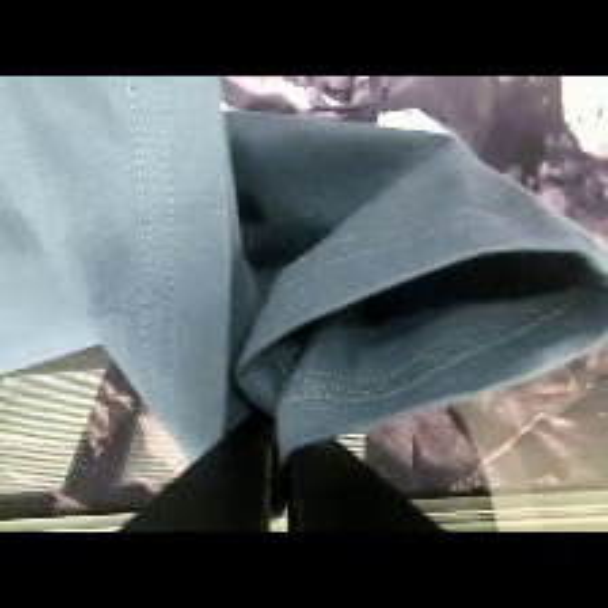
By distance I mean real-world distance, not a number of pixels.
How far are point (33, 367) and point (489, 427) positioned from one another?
0.19m

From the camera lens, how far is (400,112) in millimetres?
186

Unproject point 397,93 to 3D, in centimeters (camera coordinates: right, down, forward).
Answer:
(3.9, -7.1, 18.2)

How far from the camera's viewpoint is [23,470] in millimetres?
296

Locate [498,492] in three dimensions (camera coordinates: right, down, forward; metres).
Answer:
(0.111, 0.074, 0.298)

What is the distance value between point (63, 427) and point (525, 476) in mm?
211

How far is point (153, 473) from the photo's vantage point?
0.969ft

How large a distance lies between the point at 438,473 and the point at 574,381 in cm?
7.4

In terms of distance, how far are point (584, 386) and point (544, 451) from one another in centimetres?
4.0

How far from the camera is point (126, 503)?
0.31 meters

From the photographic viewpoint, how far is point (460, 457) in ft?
0.93

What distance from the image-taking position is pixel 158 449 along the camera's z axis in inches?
11.18

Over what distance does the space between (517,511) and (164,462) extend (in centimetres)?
17.3

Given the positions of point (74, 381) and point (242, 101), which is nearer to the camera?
point (242, 101)

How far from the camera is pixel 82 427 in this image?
0.28 m

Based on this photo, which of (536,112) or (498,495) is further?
(498,495)

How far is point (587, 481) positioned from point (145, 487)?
208 mm

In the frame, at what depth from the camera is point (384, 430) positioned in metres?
0.27

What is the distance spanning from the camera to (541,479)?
290mm

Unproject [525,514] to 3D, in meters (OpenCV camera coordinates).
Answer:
(0.128, 0.087, 0.307)

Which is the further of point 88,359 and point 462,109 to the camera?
point 88,359
